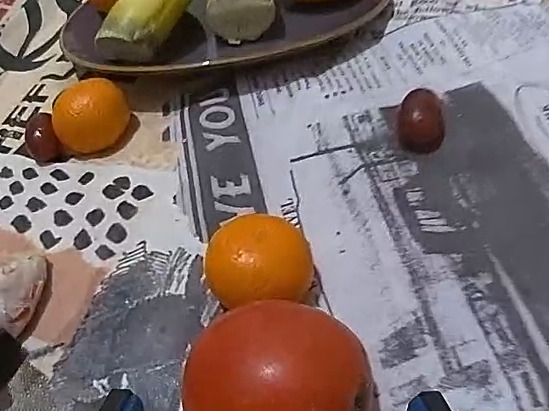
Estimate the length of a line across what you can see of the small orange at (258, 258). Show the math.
Actual span: about 3.3 cm
Opposite edges: (204, 265), (310, 253)
Span in the image = sqrt((310 - 204)^2 + (265 - 253)^2) = 107 px
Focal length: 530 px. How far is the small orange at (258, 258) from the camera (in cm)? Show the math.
Distance = focal length * actual span / span in the image = 530 * 3.3 / 107 = 16.3 cm
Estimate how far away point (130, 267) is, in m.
0.18
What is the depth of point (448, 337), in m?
0.15
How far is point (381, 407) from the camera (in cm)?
14.5
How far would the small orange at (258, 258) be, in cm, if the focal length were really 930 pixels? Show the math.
Distance = focal length * actual span / span in the image = 930 * 3.3 / 107 = 28.7 cm
